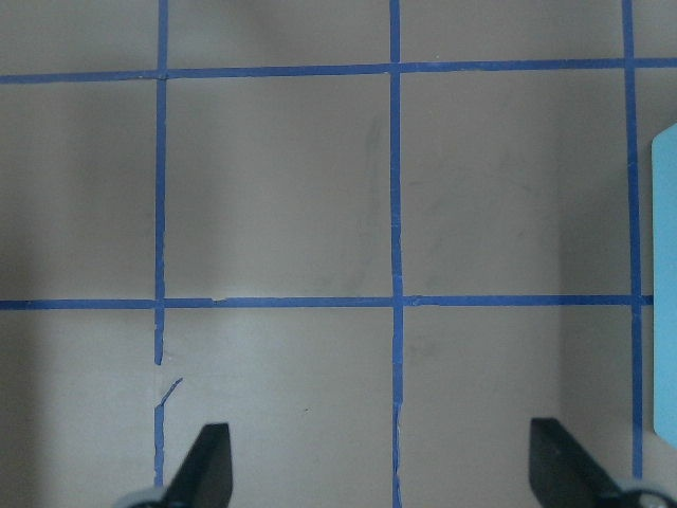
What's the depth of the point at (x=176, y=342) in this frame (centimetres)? 51.0 cm
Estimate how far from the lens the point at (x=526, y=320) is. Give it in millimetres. 495 mm
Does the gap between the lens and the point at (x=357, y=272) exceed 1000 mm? No
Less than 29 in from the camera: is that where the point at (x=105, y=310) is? Yes
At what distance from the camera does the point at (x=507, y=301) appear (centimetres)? 49.6 cm
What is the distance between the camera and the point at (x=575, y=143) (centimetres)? 49.6 cm
